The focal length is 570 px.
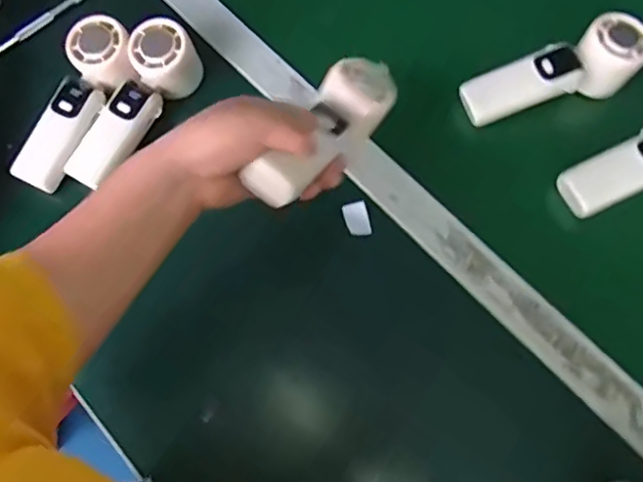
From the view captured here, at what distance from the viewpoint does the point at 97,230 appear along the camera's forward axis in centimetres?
35.6

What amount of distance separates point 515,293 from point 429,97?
1.066ft

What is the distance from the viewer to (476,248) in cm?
50.5

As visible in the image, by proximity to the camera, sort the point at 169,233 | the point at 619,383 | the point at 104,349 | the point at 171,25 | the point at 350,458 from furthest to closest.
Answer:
the point at 350,458, the point at 104,349, the point at 171,25, the point at 619,383, the point at 169,233

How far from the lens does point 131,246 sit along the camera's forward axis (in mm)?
361

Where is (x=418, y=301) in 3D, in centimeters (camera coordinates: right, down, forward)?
(12.8, 7.9, 75.3)

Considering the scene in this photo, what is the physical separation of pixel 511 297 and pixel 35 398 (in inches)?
14.41

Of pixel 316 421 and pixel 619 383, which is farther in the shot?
pixel 316 421

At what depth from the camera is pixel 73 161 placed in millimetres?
521

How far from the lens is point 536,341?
0.472 metres

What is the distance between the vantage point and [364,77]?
0.467 metres

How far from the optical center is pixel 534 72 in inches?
20.34

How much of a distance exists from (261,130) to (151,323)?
0.360 metres

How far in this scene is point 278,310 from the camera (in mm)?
712

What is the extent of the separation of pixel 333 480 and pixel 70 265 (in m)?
0.509

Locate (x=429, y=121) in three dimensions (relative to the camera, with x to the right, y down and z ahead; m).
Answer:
(0.140, -0.155, 0.740)

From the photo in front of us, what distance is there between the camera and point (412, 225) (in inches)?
20.23

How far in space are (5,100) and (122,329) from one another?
0.887 feet

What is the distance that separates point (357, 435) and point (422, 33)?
0.541 m

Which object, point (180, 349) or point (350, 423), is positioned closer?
point (180, 349)

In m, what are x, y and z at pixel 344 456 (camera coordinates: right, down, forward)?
(0.030, 0.279, 0.740)

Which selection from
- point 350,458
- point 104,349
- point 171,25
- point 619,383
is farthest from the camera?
point 350,458

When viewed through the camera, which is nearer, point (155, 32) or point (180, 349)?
point (155, 32)
